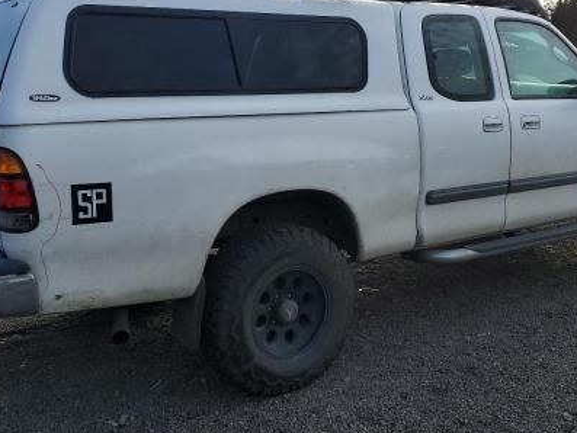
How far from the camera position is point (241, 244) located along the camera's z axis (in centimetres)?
362

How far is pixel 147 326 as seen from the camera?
479 cm

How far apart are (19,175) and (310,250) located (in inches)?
56.0

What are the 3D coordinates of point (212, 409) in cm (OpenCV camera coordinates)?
(-37, 94, 365)

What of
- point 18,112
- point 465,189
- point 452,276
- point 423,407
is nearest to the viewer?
point 18,112

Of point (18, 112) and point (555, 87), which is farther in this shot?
point (555, 87)

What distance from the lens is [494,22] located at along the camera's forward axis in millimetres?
4708

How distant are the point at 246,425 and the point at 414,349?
129 centimetres

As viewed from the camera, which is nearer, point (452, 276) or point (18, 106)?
point (18, 106)

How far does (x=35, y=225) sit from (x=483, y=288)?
3.46m

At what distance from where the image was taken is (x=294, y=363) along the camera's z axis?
377 centimetres

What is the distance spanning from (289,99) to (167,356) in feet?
5.44

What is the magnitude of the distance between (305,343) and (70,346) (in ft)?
4.90

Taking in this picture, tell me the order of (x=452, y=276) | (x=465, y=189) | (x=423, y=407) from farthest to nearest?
(x=452, y=276) → (x=465, y=189) → (x=423, y=407)

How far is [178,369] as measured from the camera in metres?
4.11

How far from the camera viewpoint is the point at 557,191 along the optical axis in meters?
4.92

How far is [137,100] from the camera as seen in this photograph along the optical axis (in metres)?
3.25

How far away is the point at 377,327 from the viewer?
15.5 feet

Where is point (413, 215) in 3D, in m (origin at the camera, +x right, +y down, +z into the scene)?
(0.71, 0.00, 4.20)

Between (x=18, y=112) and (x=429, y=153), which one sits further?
(x=429, y=153)

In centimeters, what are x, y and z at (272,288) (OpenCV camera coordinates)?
(-8, 36, 372)

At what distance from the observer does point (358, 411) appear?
359cm

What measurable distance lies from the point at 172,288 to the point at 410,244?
151cm
